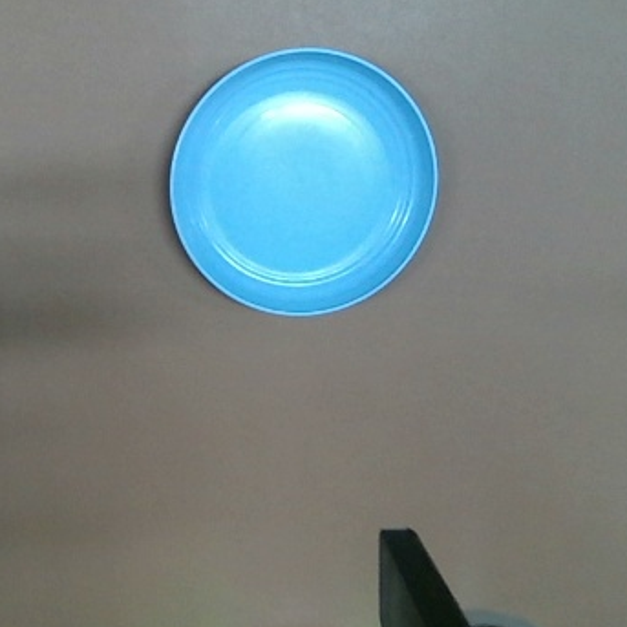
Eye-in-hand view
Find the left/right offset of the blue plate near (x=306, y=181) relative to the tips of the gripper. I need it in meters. From here, 0.080 m right.
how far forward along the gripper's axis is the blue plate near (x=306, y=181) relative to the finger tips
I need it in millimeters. 388 mm along the approach axis.
